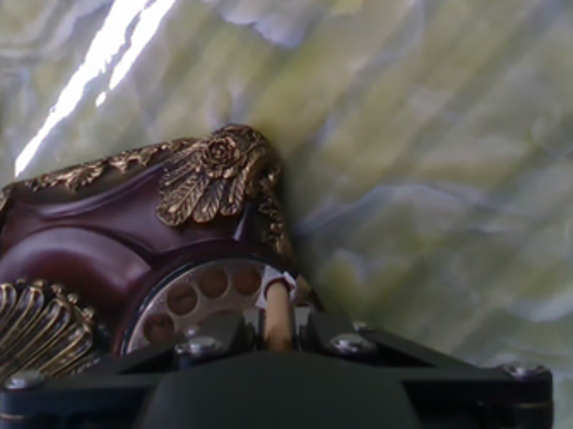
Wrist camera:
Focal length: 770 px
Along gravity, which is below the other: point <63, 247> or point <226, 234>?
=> point <226, 234>
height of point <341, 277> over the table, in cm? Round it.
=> 0
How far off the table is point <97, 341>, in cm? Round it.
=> 10
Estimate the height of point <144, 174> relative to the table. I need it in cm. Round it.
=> 4
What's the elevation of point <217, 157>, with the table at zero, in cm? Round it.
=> 4
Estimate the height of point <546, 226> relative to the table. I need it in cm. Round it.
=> 0
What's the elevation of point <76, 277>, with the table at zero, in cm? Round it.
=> 8
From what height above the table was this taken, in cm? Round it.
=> 33
